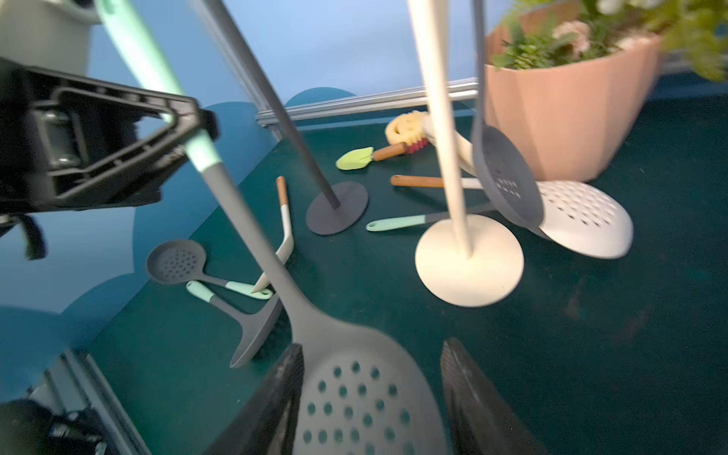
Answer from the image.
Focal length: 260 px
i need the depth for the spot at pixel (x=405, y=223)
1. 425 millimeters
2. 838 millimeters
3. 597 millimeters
1
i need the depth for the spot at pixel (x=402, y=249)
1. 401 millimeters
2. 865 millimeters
1
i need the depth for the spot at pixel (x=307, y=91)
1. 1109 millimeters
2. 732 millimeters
2
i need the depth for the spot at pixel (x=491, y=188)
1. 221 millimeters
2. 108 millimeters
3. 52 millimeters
1
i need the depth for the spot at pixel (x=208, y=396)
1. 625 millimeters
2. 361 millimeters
2
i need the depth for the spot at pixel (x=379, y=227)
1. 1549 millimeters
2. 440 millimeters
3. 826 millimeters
2
